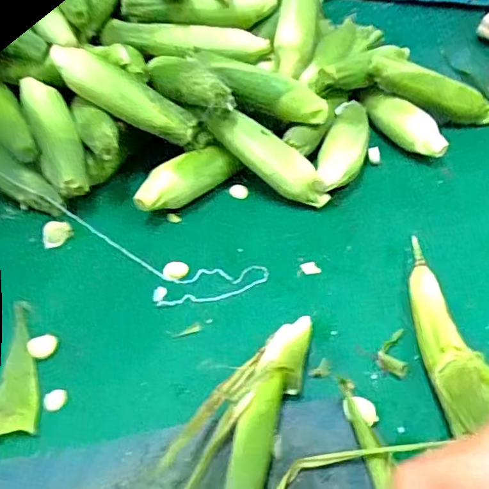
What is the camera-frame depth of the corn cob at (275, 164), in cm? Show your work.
Opposite edges: (207, 111), (323, 206)
True size parallel to the image plane: about 20.1 cm
Size in pixels = sqrt((323 - 207)^2 + (206 - 111)^2) = 150 px
Focal length: about 500 px
Depth = focal length * true size / size in pixels = 500 * 20.1 / 150 = 67.0 cm
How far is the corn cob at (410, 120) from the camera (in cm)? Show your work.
Opposite edges: (361, 95), (446, 151)
True size parallel to the image plane: about 15.4 cm
Size in pixels = sqrt((446 - 361)^2 + (151 - 95)^2) = 102 px
Depth = focal length * true size / size in pixels = 500 * 15.4 / 102 = 75.5 cm
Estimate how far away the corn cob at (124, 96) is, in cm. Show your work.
Opposite edges: (49, 53), (194, 136)
True size parallel to the image plane: about 22.9 cm
Size in pixels = sqrt((194 - 49)^2 + (136 - 53)^2) = 167 px
Depth = focal length * true size / size in pixels = 500 * 22.9 / 167 = 68.6 cm
